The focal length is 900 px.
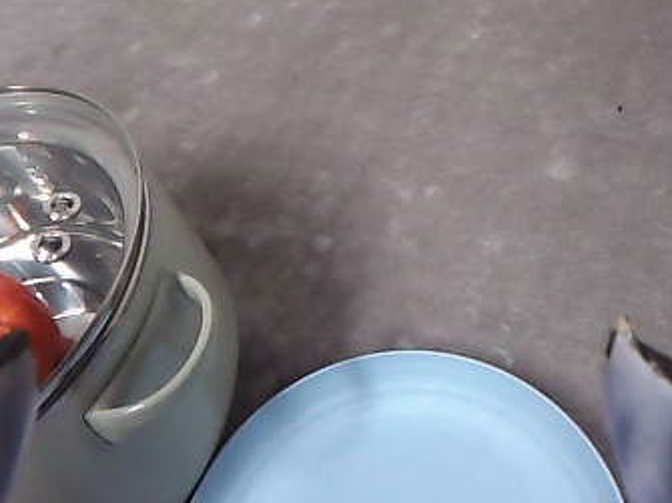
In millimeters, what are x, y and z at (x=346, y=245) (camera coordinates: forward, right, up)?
(531, 6, 4)

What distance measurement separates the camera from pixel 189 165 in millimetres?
609

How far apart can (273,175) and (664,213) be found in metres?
0.237

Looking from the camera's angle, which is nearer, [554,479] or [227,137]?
[554,479]

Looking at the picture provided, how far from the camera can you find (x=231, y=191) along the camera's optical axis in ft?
1.915

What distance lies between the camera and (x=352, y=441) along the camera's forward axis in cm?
45.3

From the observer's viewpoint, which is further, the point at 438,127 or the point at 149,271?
the point at 438,127

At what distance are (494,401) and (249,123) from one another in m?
0.278

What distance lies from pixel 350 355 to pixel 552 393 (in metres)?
0.106

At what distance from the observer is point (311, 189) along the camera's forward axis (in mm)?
565

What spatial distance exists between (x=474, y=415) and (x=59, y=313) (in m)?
0.245

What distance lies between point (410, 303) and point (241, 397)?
10.3cm

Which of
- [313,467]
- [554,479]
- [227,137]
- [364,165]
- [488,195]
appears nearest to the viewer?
[554,479]

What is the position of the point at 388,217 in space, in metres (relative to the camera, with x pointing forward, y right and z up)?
(0.535, 0.031, 0.020)

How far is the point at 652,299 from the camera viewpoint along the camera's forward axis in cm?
45.8

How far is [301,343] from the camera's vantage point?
1.636ft

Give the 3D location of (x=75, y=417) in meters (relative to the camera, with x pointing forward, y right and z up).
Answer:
(0.357, -0.101, -0.064)

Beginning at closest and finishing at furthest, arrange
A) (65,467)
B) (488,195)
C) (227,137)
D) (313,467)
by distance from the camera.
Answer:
(65,467)
(313,467)
(488,195)
(227,137)

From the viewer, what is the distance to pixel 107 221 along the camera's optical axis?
0.470 m

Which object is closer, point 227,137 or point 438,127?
point 438,127

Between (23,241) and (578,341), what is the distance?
0.300m

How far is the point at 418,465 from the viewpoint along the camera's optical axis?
1.435 ft

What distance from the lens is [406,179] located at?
0.549 m
